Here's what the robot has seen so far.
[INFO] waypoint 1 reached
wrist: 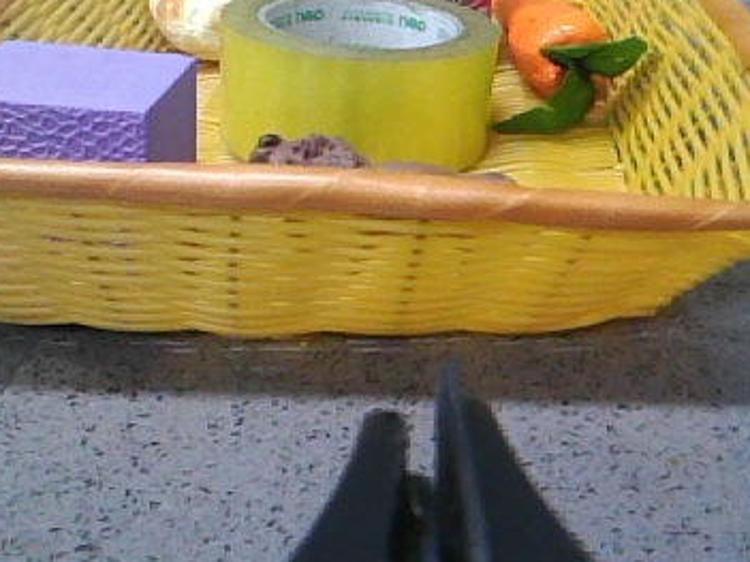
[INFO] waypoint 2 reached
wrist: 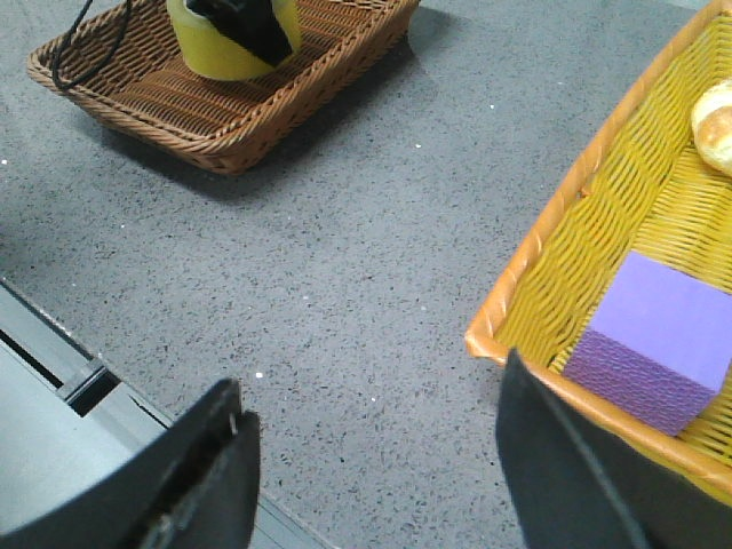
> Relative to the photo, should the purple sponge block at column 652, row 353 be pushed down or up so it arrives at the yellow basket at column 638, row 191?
up
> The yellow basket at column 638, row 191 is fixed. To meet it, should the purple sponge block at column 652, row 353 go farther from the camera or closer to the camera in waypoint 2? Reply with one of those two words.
farther
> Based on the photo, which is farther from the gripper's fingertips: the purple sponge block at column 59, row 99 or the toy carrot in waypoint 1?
toy carrot
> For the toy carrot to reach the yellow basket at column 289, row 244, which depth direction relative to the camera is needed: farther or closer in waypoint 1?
closer
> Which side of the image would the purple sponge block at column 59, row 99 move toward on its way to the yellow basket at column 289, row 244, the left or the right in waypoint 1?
right
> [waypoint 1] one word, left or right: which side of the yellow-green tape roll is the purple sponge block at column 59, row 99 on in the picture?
left
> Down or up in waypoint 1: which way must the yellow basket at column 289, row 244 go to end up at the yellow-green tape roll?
up
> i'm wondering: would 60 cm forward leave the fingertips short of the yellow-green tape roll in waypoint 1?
no
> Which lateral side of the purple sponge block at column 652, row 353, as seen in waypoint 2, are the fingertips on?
left
